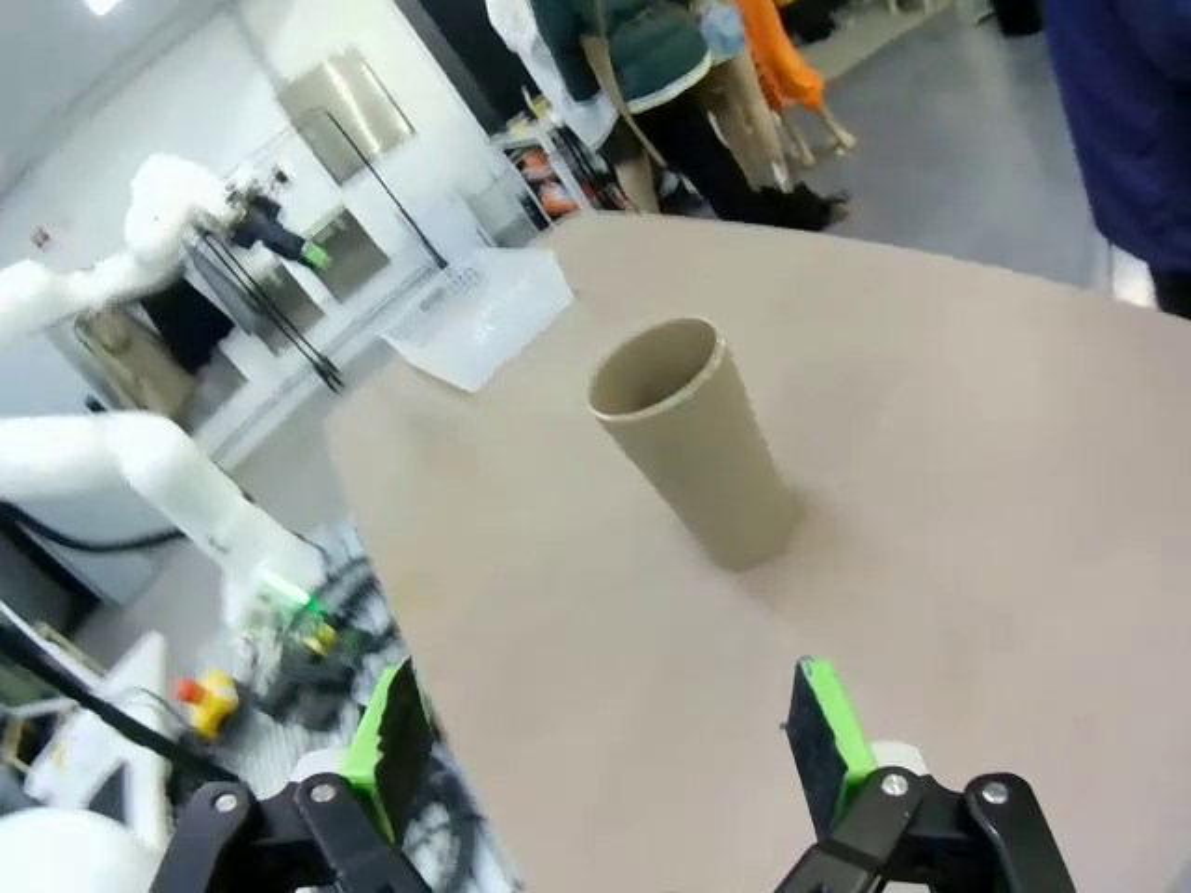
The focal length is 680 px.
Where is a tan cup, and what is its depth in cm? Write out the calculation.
Pixel: (652, 373)
Opposite edges: (632, 338), (777, 554)
Size in pixels = √((777 - 632)² + (554 - 338)²) = 260 px
True size ≈ 17.0 cm
Depth = focal length × true size / size in pixels = 680 × 17.0 / 260 = 44.5 cm
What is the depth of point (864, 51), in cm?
356.7
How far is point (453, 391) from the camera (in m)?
0.881
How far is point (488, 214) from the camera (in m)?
4.158
